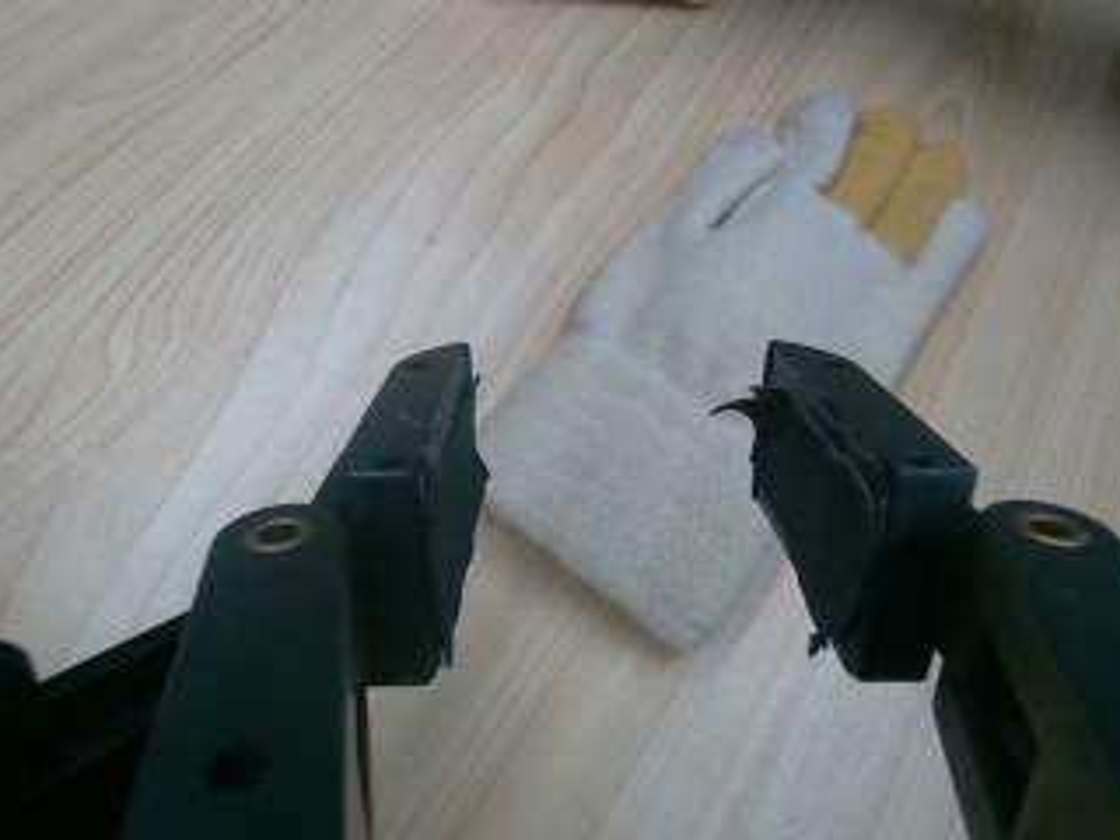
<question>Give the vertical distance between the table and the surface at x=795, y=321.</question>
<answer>24 millimetres</answer>
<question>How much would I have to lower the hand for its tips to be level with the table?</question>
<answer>81 millimetres</answer>
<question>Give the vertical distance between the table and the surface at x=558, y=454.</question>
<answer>16 millimetres</answer>
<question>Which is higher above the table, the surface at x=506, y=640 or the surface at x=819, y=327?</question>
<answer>The surface at x=819, y=327</answer>
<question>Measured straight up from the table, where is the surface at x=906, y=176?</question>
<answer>16 millimetres</answer>
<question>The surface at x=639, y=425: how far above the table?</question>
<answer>18 millimetres</answer>
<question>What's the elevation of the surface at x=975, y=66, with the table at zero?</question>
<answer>0 millimetres</answer>
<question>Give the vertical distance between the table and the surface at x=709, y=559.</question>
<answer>17 millimetres</answer>
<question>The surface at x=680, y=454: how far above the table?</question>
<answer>19 millimetres</answer>
